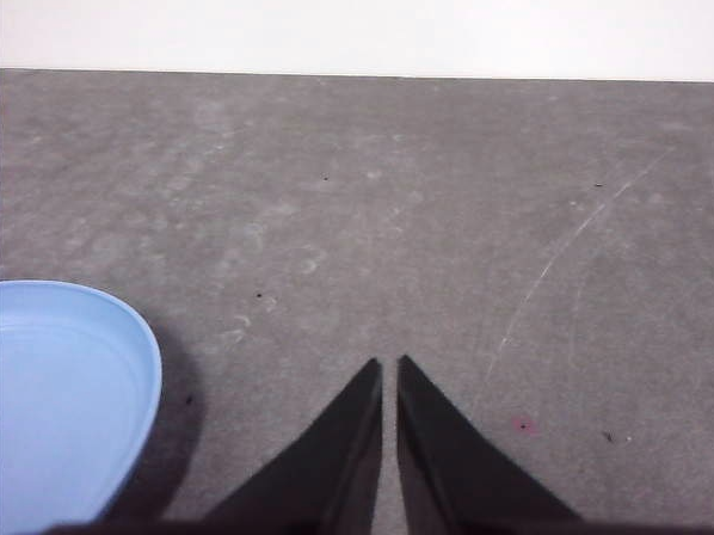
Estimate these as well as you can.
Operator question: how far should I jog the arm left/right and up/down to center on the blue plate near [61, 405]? Left: 15.7cm / down: 9.3cm
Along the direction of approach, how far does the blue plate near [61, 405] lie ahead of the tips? 11.1cm
